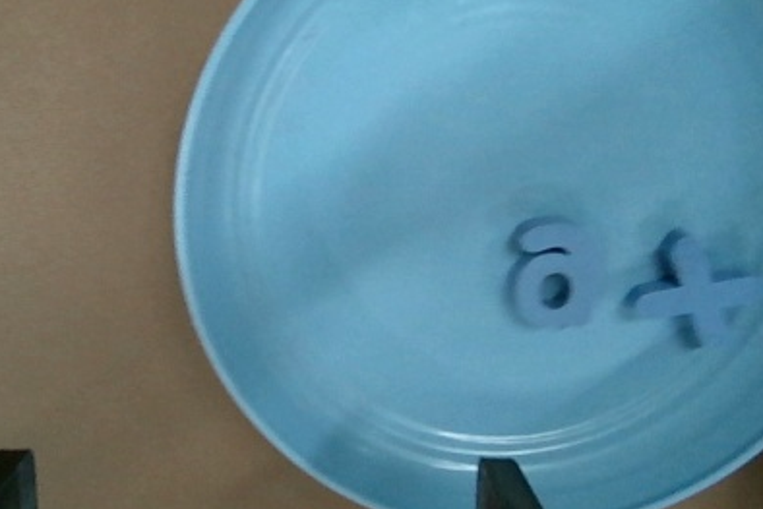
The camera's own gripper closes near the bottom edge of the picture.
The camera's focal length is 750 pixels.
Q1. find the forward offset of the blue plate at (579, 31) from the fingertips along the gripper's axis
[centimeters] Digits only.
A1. 5.7

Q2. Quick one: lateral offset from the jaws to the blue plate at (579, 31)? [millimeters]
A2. right by 88

